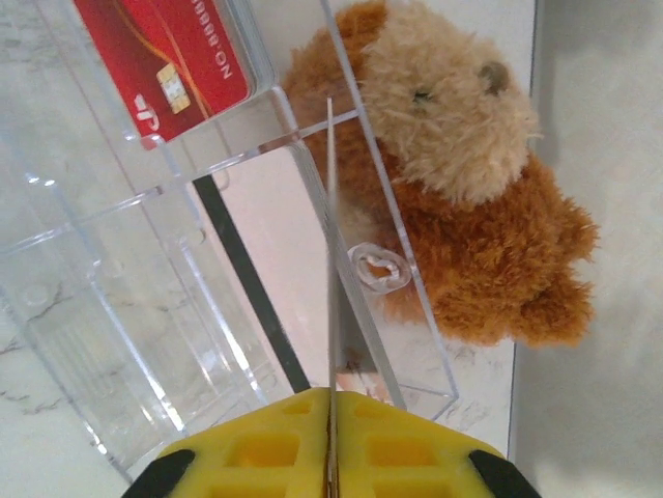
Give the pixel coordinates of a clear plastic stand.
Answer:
(123, 312)

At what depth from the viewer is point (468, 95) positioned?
14.5cm

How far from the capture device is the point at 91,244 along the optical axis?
0.520 ft

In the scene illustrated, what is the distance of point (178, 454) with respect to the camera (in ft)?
0.206

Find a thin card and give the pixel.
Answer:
[329,240]

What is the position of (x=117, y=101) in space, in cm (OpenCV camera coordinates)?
(-8.6, -6.1, 16.2)

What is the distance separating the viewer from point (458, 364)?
0.979 ft

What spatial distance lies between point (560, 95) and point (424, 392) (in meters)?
0.328

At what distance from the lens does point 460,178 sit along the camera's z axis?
0.513 ft

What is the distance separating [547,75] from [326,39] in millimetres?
352

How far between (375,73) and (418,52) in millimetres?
16

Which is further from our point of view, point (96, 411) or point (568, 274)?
point (568, 274)

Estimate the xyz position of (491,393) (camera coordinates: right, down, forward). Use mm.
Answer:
(128, 113, 325)

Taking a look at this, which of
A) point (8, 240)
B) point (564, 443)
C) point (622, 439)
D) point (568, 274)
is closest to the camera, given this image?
point (8, 240)

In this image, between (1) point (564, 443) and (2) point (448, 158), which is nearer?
(2) point (448, 158)

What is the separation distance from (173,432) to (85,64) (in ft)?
0.511

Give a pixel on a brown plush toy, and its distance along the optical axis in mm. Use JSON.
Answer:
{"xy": [466, 187], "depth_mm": 159}

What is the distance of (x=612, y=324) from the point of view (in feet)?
1.182

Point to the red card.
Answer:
(171, 63)

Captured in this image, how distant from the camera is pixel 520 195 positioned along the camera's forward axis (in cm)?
18.5

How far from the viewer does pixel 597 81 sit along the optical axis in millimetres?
380
